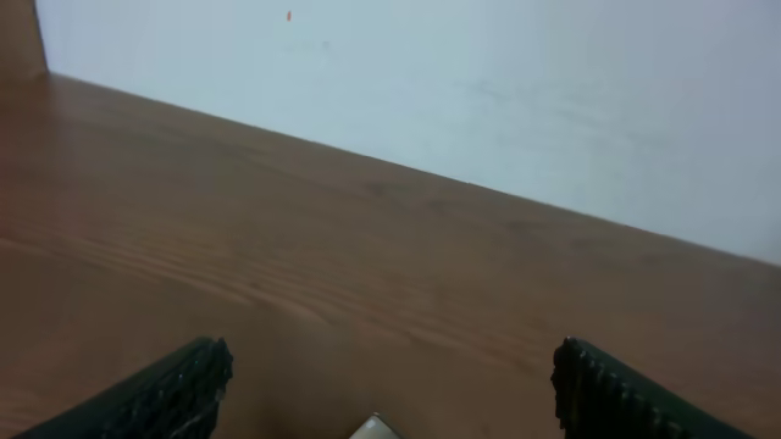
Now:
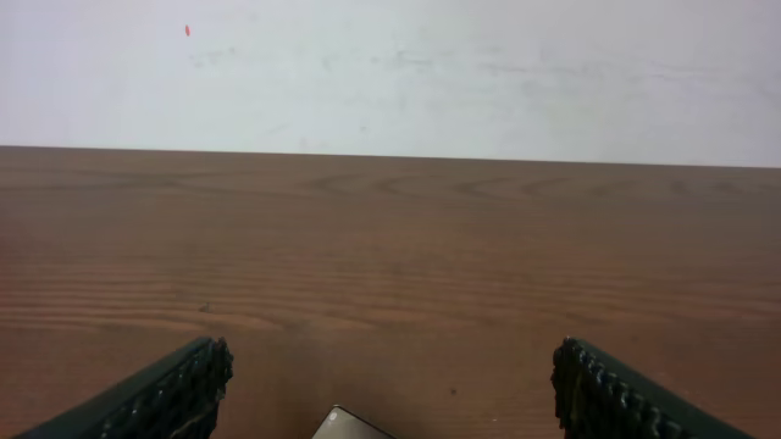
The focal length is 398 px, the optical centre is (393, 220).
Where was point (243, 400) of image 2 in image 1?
[283, 385]
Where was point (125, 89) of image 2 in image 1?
[214, 57]
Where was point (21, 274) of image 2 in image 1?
[94, 211]
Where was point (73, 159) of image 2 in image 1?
[150, 110]
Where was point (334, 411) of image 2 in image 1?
[373, 419]
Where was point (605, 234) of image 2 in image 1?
[646, 306]
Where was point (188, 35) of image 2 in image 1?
[287, 21]
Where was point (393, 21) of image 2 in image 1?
[483, 51]
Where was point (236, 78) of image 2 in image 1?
[319, 70]
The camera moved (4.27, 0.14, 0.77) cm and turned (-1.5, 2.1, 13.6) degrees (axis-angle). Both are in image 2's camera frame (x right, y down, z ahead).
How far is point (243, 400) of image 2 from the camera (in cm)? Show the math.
Match in image 1: (283, 385)
Lens distortion: small
Without the rotation = (283, 385) rotated by (1.5, -2.1, -13.6) degrees = (309, 397)
Parallax in x = 309 - 243 = 66 px
Pixels from centre = 309 - 393 = -84 px
Depth = (focal length * move right - pixels from centre * move ahead) / parallax = (398 * 4.27 - (-84) * 0.77) / 66 = (1699.46 - (-64.68)) / 66 = 1764.14 / 66 = 26.7 cm
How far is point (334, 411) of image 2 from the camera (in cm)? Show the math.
Match in image 1: (373, 419)
Lens distortion: small
Without the rotation = (373, 419) rotated by (1.5, -2.1, -13.6) degrees = (404, 407)
Parallax in x = 404 - 334 = 70 px
Pixels from centre = 404 - 393 = 11 px
Depth = (focal length * move right - pixels from centre * move ahead) / parallax = (398 * 4.27 - 11 * 0.77) / 70 = (1699.46 - 8.47) / 70 = 1690.99 / 70 = 24.2 cm
